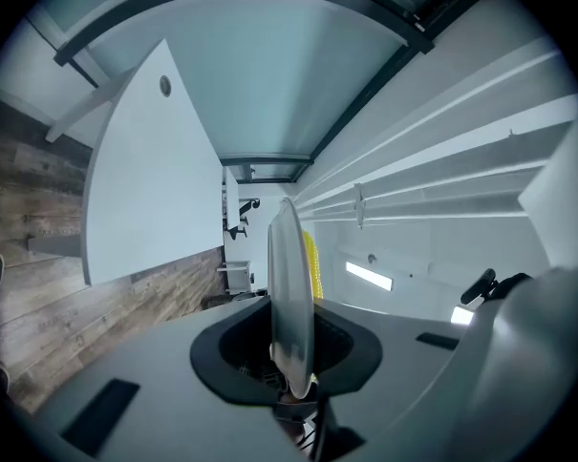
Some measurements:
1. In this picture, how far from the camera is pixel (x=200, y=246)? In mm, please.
Approx. 561 millimetres.
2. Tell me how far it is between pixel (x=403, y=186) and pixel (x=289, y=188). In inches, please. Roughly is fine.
Approx. 80 inches.
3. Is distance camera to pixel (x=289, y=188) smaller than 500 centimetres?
Yep.
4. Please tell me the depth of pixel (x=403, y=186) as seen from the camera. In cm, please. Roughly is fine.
Approx. 82 centimetres.
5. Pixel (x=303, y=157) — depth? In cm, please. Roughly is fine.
Approx. 173 centimetres.
